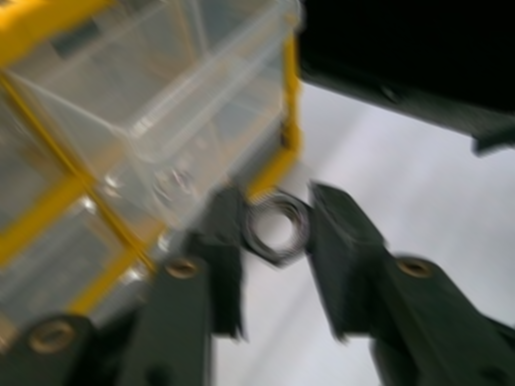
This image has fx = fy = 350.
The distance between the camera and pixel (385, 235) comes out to 41 cm.
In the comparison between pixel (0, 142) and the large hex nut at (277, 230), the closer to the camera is pixel (0, 142).
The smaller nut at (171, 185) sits 17 cm from the camera.
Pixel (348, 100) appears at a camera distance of 55 cm.
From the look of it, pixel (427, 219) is 42 cm from the camera.
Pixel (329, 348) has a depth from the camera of 35 cm.
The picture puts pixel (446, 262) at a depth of 39 cm.
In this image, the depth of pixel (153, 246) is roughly 31 cm.
